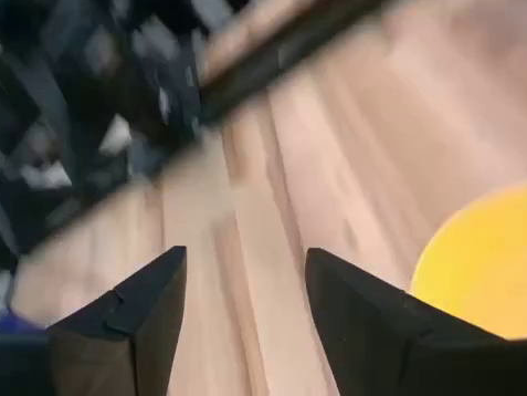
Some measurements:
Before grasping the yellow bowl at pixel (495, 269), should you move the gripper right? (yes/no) Yes.
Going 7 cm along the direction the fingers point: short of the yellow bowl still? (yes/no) No.
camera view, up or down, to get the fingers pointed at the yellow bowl Down.
